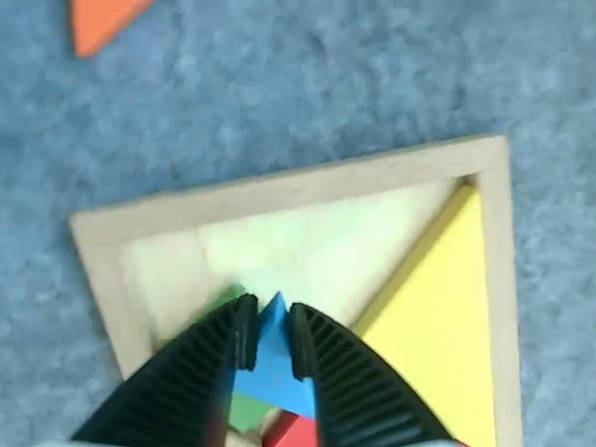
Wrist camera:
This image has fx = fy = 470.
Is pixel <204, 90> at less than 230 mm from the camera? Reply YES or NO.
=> YES
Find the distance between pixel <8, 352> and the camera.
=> ~139 mm
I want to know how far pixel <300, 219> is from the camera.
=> ~135 mm
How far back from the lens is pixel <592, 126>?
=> ~138 mm
